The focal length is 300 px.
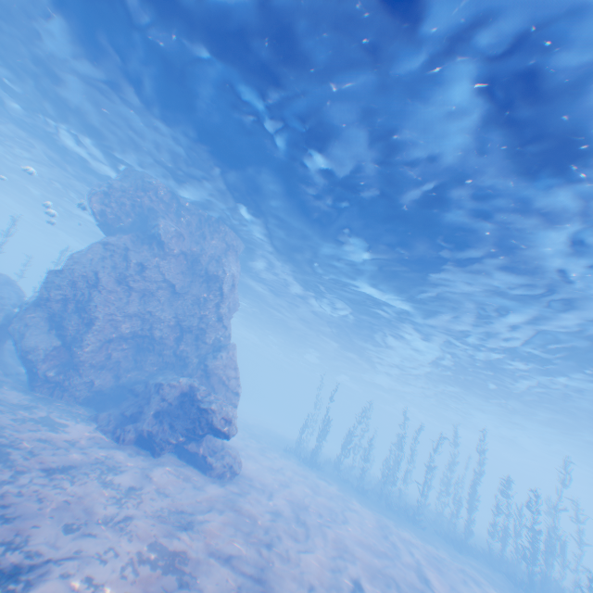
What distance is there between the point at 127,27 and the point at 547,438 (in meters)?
51.5

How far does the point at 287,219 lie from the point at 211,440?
474 inches

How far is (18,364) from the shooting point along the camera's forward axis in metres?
16.1

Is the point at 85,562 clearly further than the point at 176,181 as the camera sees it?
No

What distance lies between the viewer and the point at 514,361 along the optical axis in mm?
20469

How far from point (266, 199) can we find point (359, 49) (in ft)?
27.9

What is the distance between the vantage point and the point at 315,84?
8.97 meters

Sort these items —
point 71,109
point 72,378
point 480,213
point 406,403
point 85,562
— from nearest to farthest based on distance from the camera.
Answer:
point 85,562 < point 480,213 < point 72,378 < point 71,109 < point 406,403

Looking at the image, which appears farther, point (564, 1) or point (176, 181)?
point (176, 181)

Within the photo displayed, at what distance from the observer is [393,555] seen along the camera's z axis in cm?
1348

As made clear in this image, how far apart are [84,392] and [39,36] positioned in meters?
15.2

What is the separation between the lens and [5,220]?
59656 mm

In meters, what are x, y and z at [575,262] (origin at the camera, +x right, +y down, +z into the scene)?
(10.23, -1.24, 10.86)

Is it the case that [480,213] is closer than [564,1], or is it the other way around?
[564,1]

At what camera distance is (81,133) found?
17.2 metres

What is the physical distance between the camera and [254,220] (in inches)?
707

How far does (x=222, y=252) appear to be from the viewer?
19719mm

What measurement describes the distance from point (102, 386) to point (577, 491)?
9929 cm

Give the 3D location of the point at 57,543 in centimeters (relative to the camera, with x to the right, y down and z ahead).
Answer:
(-462, 478, 574)

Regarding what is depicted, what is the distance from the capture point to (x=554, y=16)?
5.80 metres

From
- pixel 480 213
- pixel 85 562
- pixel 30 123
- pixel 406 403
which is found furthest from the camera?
pixel 406 403

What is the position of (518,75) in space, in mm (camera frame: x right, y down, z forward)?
(5108, -5086, 6824)

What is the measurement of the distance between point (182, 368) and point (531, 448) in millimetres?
54971
